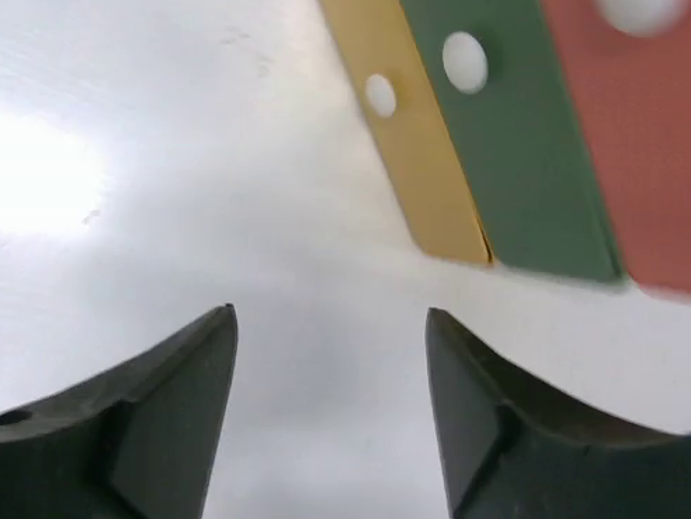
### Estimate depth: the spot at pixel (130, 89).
10.1 inches

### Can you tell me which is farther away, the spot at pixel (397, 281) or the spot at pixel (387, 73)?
the spot at pixel (397, 281)

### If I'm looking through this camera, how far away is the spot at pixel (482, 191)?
9.2 inches

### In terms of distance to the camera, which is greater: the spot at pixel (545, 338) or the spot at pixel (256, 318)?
the spot at pixel (545, 338)

